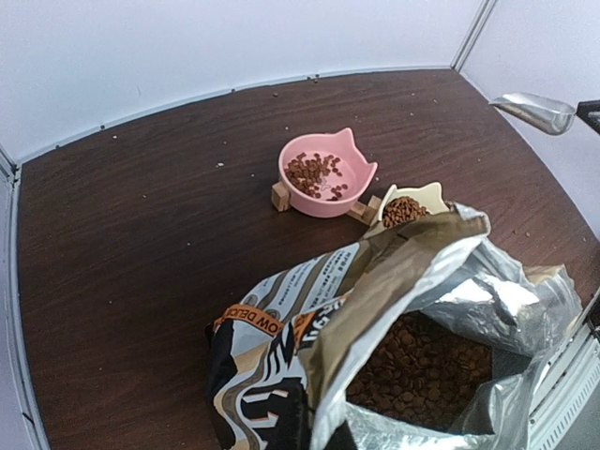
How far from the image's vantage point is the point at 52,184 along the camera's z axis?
15.97 inches

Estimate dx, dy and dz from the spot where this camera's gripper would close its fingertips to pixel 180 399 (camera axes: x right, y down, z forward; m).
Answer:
(-0.145, 0.134, 0.210)

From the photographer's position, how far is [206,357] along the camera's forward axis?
1.092 ft

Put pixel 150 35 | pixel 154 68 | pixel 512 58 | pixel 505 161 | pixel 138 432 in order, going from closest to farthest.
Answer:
pixel 138 432 < pixel 150 35 < pixel 154 68 < pixel 505 161 < pixel 512 58

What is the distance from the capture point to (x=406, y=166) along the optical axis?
534 millimetres

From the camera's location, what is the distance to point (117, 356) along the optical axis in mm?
311

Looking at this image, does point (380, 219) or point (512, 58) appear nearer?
point (380, 219)

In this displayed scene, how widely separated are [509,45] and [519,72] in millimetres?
84

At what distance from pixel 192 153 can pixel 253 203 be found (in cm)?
14.2

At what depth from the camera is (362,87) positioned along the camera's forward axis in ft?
2.091

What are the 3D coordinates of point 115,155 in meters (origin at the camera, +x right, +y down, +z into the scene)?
(-0.324, -0.133, 0.453)

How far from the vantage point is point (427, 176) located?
1.738 feet

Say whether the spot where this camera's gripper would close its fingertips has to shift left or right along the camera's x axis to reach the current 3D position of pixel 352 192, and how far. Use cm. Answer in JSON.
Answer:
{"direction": "right", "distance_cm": 6.2}

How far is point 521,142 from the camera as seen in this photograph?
0.668m

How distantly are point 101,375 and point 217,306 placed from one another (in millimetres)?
173

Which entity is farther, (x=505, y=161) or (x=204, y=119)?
(x=505, y=161)

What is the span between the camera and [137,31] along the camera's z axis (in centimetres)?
39.0

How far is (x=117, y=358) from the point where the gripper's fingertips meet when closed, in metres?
0.329

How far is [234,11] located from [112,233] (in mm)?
419

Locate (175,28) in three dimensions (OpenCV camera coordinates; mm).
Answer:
(-223, -346, 422)

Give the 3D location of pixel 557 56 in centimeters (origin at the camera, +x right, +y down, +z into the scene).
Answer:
(63.3, -45.1, 54.0)

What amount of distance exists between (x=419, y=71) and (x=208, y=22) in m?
0.559

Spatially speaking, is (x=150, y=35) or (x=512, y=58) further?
(x=512, y=58)

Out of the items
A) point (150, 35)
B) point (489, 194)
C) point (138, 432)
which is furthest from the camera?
point (489, 194)

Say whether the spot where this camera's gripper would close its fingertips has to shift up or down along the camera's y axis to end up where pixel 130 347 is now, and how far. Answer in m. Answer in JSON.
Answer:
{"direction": "down", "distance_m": 0.082}

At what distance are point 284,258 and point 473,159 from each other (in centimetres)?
45.3

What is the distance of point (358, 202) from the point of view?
1.493 feet
